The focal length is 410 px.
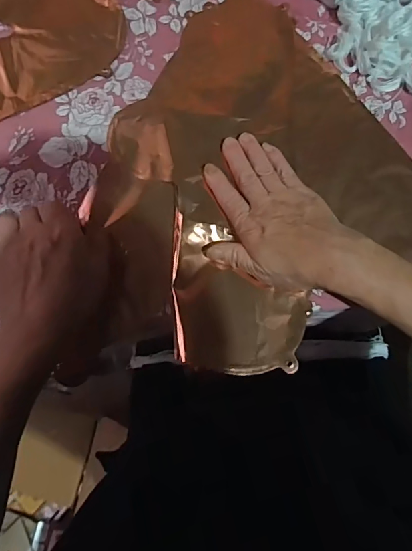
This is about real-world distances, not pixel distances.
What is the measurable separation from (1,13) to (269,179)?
0.379 m

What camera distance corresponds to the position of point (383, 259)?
323mm

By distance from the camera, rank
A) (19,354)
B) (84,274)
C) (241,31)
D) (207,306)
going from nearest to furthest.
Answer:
1. (19,354)
2. (84,274)
3. (207,306)
4. (241,31)

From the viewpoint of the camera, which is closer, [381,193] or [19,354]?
[19,354]

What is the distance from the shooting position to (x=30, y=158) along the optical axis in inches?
16.37

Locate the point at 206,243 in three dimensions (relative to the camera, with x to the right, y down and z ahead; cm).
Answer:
(0.1, -3.4, 38.6)

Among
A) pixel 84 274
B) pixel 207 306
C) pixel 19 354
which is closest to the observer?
pixel 19 354

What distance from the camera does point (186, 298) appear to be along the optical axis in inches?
15.13

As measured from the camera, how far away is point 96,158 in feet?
1.353

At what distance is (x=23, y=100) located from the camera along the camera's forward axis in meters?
0.424

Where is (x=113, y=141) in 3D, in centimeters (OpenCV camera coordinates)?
(-9.6, -14.4, 41.3)

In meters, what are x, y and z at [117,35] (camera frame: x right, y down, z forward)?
(-0.102, -0.277, 0.431)

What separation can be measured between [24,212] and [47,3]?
279mm

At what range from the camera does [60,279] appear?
1.084 ft

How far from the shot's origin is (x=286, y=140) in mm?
400

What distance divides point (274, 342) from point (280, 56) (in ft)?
0.985

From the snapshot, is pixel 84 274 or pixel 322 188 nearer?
pixel 84 274

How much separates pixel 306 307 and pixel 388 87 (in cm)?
25.5

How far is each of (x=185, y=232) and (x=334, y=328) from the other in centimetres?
30.0

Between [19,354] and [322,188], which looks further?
[322,188]

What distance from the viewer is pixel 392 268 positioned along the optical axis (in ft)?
1.051

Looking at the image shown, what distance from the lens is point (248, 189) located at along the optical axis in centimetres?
37.9

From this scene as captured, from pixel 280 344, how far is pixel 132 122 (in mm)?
268
